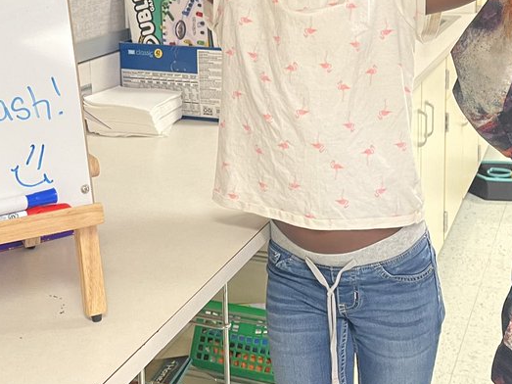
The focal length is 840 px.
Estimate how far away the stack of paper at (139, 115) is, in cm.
193.5
